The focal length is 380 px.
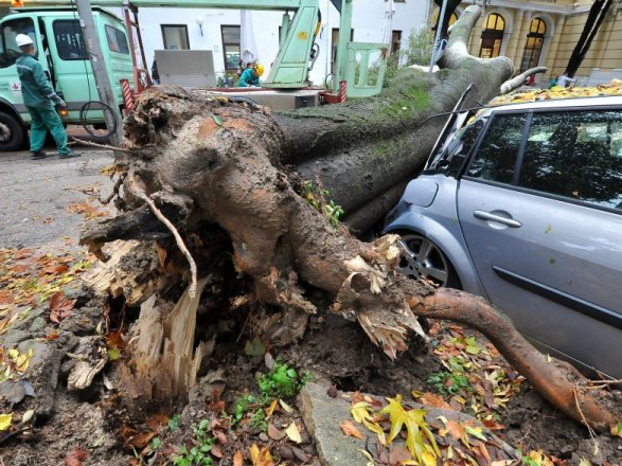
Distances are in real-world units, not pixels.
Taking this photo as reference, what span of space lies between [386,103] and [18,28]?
8429mm

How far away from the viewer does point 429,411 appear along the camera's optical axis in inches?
66.5

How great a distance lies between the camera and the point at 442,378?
2.17m

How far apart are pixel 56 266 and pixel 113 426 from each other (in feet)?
6.98

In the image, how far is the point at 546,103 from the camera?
258cm

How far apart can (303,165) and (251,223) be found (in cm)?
171

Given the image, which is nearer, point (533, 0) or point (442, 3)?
point (442, 3)

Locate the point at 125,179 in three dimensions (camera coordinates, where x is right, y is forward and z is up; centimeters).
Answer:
(-77, 156, 22)

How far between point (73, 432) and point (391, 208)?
137 inches

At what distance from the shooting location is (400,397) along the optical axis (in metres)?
1.67

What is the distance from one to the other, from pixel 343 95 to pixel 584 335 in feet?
18.9

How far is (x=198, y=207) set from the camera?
164cm

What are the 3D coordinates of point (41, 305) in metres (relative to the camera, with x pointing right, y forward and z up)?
(-1.68, 2.35, -0.45)

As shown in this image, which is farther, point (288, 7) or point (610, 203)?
point (288, 7)

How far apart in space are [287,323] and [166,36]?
1830 cm

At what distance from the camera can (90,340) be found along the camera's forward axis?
202cm

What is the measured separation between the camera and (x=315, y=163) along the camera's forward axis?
10.7ft

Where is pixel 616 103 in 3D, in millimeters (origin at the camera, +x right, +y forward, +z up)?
(1795, 2225, 763)

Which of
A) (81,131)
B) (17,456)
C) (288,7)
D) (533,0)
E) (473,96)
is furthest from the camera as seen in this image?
(533,0)

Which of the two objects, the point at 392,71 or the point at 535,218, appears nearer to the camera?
the point at 535,218

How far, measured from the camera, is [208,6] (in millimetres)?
6611

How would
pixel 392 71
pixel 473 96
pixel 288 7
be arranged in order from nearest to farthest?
pixel 473 96 → pixel 288 7 → pixel 392 71

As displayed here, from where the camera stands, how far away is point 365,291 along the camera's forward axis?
1.71m
